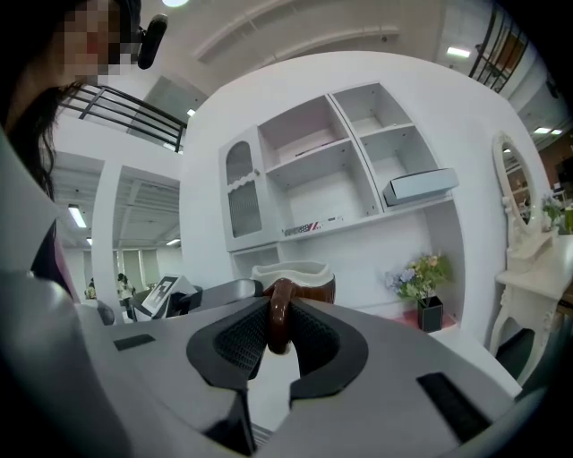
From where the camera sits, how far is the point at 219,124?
1.224m

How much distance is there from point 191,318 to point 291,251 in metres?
0.602

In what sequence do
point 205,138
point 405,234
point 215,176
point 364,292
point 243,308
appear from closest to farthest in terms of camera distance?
point 243,308
point 405,234
point 364,292
point 215,176
point 205,138

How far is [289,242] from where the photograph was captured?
2.174ft

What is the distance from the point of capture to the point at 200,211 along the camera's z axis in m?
1.205

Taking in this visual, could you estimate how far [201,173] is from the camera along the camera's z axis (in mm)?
1257

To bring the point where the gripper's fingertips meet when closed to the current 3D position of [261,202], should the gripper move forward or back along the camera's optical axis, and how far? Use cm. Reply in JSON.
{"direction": "forward", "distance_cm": 47.9}

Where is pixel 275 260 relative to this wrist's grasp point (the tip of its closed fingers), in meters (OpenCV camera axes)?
(-0.057, 0.150, 0.722)

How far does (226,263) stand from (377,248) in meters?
1.028

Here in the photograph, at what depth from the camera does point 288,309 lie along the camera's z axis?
0.316ft

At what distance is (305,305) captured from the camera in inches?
3.59

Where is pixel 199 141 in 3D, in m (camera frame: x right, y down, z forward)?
(-1.105, -1.111, 1.384)

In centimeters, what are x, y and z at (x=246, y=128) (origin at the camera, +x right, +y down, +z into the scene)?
(-34.6, -89.2, 101.9)

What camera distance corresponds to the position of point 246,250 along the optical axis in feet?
2.058

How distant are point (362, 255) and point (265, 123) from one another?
2.896 ft

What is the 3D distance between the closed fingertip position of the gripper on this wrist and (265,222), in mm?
480

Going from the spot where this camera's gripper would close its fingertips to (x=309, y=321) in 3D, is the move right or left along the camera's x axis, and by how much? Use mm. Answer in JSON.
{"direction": "right", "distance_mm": 22}

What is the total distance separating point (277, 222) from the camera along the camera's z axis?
1.942ft

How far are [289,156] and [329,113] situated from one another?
364mm

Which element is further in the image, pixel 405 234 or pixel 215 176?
pixel 215 176

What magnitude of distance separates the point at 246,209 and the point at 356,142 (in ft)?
1.832

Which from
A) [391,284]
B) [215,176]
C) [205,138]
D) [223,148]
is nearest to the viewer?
[391,284]

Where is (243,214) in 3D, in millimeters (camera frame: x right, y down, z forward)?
(-205, -68, 636)

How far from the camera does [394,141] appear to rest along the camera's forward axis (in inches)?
17.84

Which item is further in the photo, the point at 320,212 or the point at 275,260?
the point at 275,260

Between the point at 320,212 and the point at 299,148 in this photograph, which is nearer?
the point at 320,212

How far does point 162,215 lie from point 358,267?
395.7 cm
